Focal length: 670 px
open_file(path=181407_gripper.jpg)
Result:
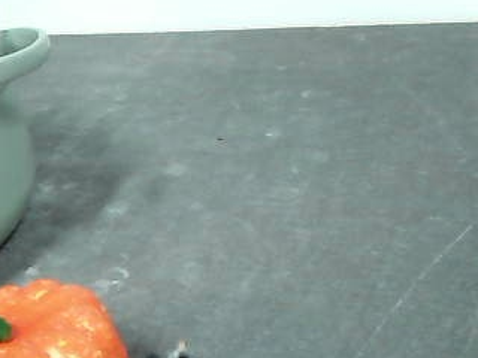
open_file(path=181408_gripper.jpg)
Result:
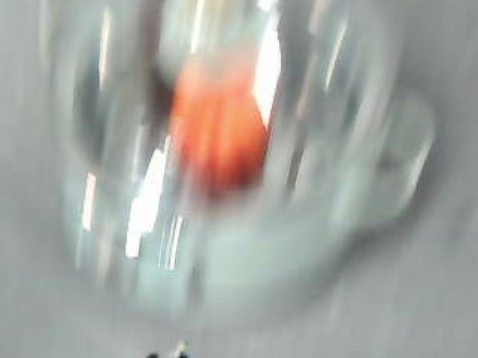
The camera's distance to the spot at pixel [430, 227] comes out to 57.6 cm.
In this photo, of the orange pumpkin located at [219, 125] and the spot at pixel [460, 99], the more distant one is the spot at pixel [460, 99].
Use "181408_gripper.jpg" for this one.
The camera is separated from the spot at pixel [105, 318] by 52.5 cm.
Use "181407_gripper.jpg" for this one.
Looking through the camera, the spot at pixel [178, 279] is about 36.5 cm away.
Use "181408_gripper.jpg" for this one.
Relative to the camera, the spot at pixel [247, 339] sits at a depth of 51.6 cm.
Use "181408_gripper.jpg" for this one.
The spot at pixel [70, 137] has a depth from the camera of 46.0 cm.
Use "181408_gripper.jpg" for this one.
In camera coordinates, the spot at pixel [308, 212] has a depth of 43.8 cm.
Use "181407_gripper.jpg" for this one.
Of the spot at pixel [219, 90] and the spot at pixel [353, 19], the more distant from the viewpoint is the spot at pixel [353, 19].
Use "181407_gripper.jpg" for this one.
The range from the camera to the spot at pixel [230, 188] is 45.6 cm.
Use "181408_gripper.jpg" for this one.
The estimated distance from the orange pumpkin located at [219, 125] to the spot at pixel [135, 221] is 11.1 cm.
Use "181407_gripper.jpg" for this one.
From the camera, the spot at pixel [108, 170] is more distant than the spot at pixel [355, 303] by 15.0 cm.
